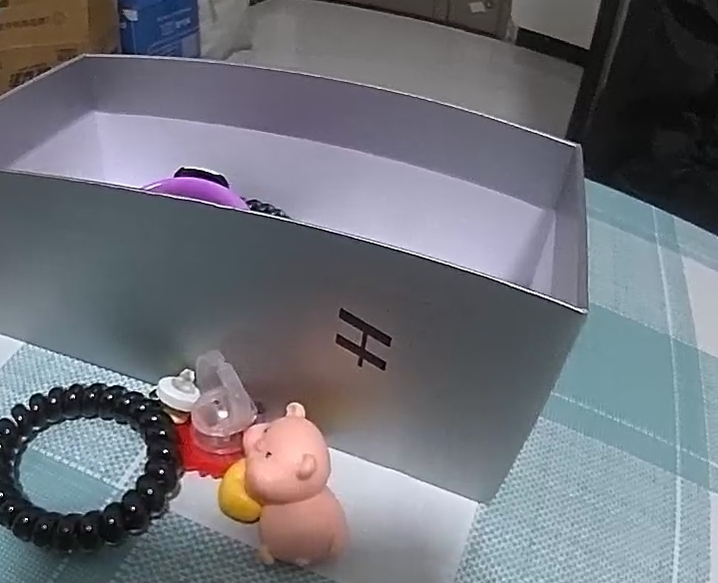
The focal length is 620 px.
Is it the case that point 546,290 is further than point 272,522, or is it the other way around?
point 546,290

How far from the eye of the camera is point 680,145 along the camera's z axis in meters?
0.419

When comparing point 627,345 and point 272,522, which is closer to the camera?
point 272,522

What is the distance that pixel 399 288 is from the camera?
0.121 m

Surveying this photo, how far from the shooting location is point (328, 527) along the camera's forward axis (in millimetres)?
125

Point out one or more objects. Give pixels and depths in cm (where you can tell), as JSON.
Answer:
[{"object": "black bead bracelet", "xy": [75, 481]}, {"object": "clear-and-red ring", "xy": [225, 406]}, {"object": "teal checked cloth", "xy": [659, 581], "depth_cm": 13.7}, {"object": "box", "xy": [210, 282], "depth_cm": 13.5}]

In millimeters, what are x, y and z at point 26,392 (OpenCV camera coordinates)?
(-94, 25, 155)

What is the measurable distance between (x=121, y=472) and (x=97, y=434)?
0.049ft

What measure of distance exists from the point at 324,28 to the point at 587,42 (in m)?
1.008

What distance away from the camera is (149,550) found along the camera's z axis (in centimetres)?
12.3

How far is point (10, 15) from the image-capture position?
921 millimetres

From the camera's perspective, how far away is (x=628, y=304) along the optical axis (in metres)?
0.233

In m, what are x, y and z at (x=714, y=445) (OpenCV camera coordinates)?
(0.123, 0.041, 0.181)

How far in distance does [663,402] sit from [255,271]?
0.146 m

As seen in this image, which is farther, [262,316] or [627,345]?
[627,345]

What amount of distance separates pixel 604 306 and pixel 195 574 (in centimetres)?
18.0

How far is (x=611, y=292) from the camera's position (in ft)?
0.778

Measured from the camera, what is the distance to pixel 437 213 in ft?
0.703
